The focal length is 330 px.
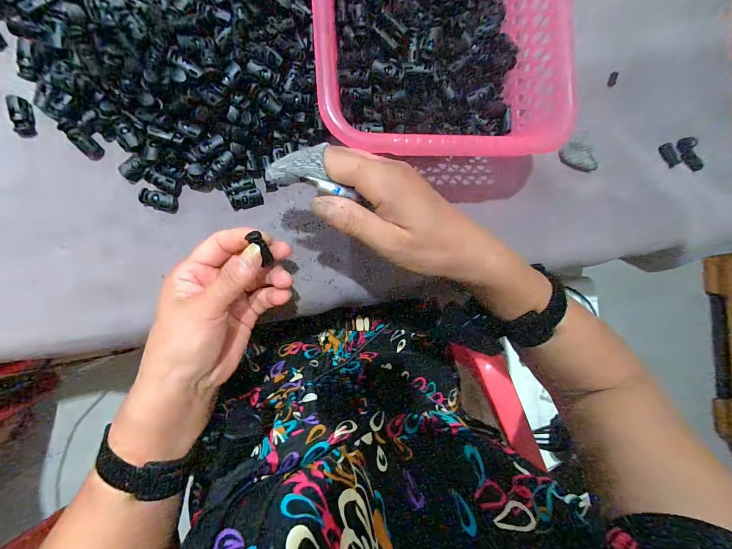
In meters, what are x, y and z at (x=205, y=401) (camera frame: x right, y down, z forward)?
(-0.118, 0.094, 0.240)

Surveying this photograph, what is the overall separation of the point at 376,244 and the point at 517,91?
0.773 ft

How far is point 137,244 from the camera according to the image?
27.9 centimetres

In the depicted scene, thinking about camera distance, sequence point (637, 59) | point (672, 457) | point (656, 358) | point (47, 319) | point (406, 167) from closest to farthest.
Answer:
point (406, 167), point (672, 457), point (47, 319), point (637, 59), point (656, 358)

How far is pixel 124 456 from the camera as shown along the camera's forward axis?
0.729 ft

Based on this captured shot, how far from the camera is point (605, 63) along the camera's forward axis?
1.340 feet

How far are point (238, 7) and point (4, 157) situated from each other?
0.226 metres

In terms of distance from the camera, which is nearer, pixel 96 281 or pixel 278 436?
pixel 96 281

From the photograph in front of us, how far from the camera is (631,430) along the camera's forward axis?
0.851 feet

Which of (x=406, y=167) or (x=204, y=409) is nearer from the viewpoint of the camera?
(x=406, y=167)

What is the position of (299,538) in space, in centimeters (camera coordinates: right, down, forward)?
(-3.9, 15.5, 19.2)

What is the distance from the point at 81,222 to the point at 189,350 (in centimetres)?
15.9

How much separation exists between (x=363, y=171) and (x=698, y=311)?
1.844 feet

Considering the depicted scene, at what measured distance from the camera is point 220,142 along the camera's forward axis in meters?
0.272

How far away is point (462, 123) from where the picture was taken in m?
0.300

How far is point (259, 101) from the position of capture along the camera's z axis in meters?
0.273

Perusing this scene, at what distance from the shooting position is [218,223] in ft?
0.977

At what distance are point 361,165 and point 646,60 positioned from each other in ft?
1.308

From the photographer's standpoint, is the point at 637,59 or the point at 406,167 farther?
the point at 637,59

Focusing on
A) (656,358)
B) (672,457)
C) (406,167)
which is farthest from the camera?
(656,358)

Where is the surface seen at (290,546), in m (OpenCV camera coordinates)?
(-0.044, 0.157, 0.188)

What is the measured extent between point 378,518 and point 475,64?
1.198 ft

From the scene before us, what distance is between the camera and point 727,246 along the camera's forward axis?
1.129ft
